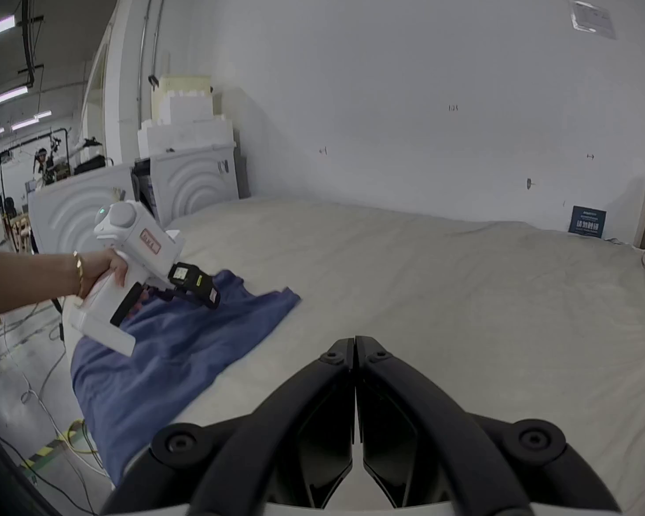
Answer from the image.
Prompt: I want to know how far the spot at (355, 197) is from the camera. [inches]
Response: approx. 47in

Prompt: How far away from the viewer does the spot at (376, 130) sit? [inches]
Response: approx. 40in

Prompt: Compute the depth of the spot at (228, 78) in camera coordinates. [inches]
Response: approx. 54in

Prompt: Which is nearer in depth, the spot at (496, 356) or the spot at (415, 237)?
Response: the spot at (496, 356)

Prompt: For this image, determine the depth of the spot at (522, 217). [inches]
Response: approx. 31in

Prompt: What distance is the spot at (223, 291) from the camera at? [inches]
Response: approx. 21in

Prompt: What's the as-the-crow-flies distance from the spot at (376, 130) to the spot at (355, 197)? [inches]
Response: approx. 14in

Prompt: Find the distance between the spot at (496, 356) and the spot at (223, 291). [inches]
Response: approx. 22in

